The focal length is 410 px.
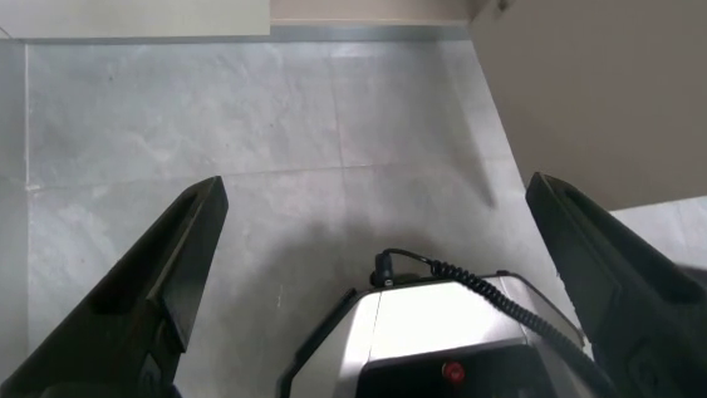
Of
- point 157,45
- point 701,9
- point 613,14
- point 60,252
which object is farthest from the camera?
point 157,45

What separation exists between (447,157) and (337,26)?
343 millimetres

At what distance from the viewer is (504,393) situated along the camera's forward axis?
544mm

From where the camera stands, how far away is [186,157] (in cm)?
76.7

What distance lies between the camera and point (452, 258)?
2.711ft

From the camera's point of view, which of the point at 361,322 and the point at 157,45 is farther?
the point at 157,45

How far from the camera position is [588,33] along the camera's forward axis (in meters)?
0.547

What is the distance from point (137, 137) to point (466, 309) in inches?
25.55

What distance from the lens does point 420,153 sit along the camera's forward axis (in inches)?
33.71

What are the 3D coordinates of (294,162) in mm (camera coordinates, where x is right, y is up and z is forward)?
(-118, 71, 806)

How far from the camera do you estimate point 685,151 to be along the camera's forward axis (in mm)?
464

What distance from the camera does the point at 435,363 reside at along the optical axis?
0.537 metres

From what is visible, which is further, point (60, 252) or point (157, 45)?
point (157, 45)

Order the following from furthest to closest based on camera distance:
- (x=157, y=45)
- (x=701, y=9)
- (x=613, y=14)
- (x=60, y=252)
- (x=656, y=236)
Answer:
(x=656, y=236) > (x=157, y=45) > (x=60, y=252) > (x=613, y=14) > (x=701, y=9)

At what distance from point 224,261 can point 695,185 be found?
700mm

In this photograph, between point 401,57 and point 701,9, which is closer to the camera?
point 701,9

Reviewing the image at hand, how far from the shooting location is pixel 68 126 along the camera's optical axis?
73.3cm

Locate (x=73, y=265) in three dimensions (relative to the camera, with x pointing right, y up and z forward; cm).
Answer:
(-48.9, -11.6, 69.7)

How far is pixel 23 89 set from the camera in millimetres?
715

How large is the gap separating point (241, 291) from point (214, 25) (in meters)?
0.467

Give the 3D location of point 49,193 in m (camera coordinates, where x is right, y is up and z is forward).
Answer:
(-0.537, 0.009, 0.707)

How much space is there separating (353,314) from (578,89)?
0.448m

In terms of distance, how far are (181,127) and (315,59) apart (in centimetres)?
30.2
